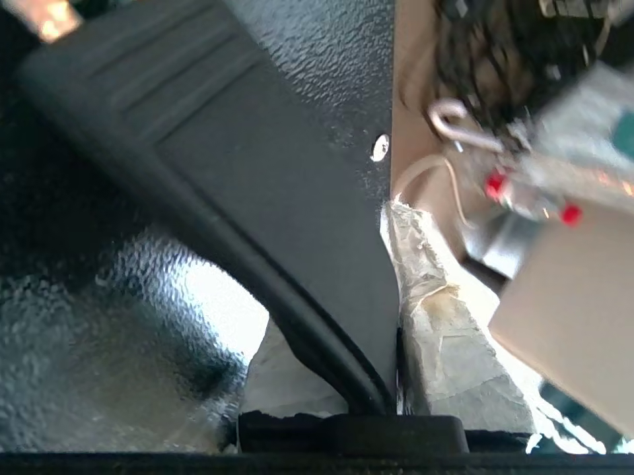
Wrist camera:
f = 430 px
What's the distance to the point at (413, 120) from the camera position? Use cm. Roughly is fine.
Estimated at 65 centimeters.
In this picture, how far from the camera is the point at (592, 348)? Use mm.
676 millimeters from the camera.
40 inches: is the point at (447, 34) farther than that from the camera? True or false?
false
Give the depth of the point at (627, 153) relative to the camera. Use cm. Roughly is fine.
52 centimeters.
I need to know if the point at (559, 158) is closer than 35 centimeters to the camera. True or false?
false
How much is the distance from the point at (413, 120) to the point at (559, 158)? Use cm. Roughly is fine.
~21 centimeters
